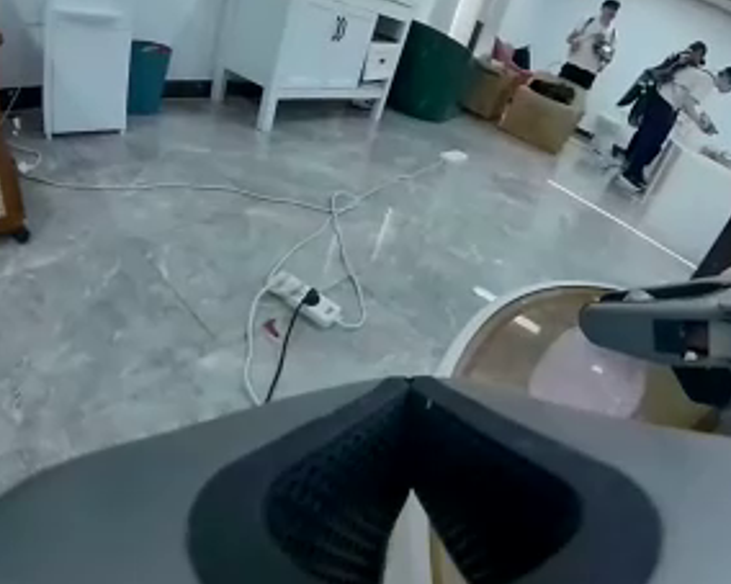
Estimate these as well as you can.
Q1. How much distance separates the camera from the surface at (163, 271)? In feet, please.
A1. That's 2.8 feet.

Q2. Next, the distance between the surface at (81, 142) and the surface at (181, 101). In feet, please.
A2. My estimate is 2.2 feet.

Q3. How distant is the surface at (462, 70) from the surface at (202, 99)? In feet, please.
A3. I'd say 5.7 feet.

Q4. Work out which of the surface at (81, 142) and the surface at (202, 99) is closer to the camera.
A4. The closer one is the surface at (81, 142).

Q5. Who's farther from the camera here, the surface at (361, 34) or the surface at (462, 70)?
A5. It's the surface at (462, 70).

Q6. Does the surface at (590, 405) appear deeper in the image than the surface at (181, 101)?
A6. nope

